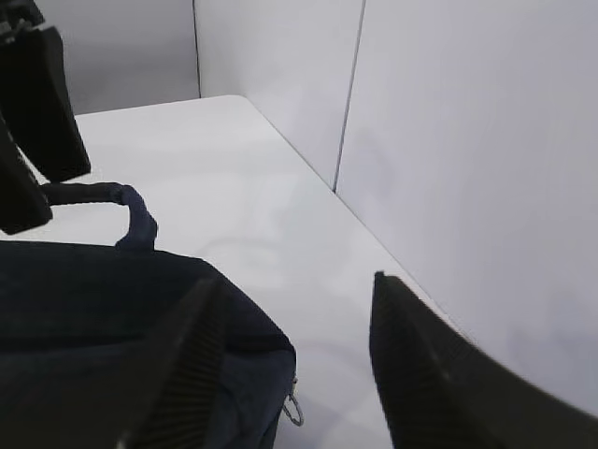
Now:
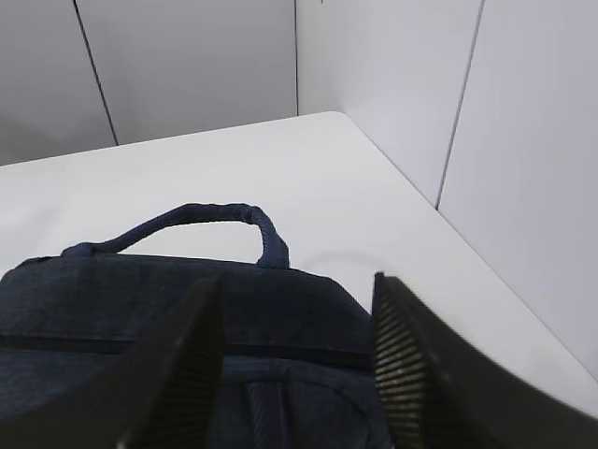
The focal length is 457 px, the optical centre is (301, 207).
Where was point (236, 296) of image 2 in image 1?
[93, 282]
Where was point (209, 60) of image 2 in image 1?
[97, 36]
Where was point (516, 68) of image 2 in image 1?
[396, 49]
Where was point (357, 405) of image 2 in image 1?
[224, 386]
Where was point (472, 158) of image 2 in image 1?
[362, 139]
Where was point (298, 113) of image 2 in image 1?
[200, 97]
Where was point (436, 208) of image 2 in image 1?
[334, 189]
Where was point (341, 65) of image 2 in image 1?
[239, 46]
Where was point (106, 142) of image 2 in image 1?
out of view
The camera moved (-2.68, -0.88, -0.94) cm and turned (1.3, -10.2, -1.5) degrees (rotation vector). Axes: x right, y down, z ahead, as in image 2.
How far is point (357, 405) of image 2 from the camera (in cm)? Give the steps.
Same point in image 1: (224, 386)
Lens distortion: small
Without the rotation = (224, 386) rotated by (-1.3, 10.2, 1.5) degrees = (301, 394)
Parallax in x = 301 - 357 = -56 px
Pixels from centre = 301 - 301 = 0 px
Depth = (focal length × move right - pixels from centre × move ahead) / parallax = (457 × (-2.68) - 0 × (-0.94)) / (-56) = (-1224.76 - 0) / (-56) = -1224.76 / (-56) = 21.9 cm
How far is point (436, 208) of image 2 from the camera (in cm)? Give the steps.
Same point in image 1: (334, 189)
Lens distortion: small
Without the rotation = (334, 189) rotated by (-1.3, 10.2, 1.5) degrees = (418, 201)
Parallax in x = 418 - 436 = -18 px
Pixels from centre = 418 - 301 = 117 px
Depth = (focal length × move right - pixels from centre × move ahead) / parallax = (457 × (-2.68) - 117 × (-0.94)) / (-18) = (-1224.76 - (-109.98)) / (-18) = -1114.78 / (-18) = 61.9 cm
